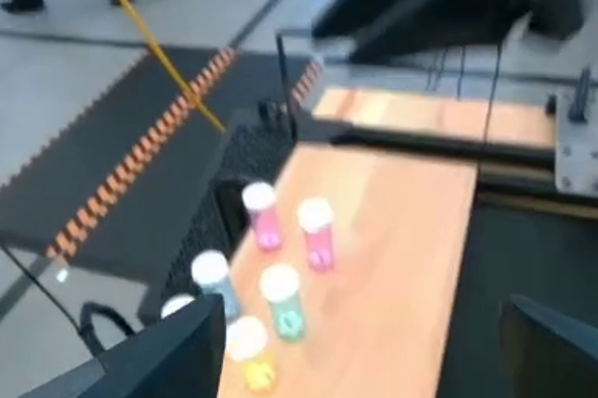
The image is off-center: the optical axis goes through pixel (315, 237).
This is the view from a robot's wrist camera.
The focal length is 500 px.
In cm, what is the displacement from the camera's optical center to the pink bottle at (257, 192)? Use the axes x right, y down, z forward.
(-4.8, -3.7, 42.1)
